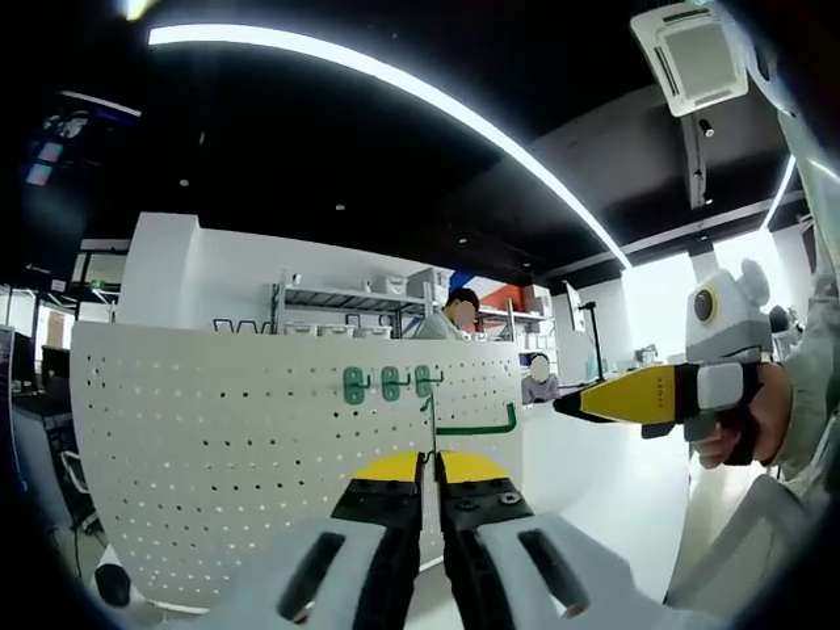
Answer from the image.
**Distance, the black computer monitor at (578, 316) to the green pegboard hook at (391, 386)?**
2025 millimeters

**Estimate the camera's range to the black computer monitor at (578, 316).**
1942 millimeters

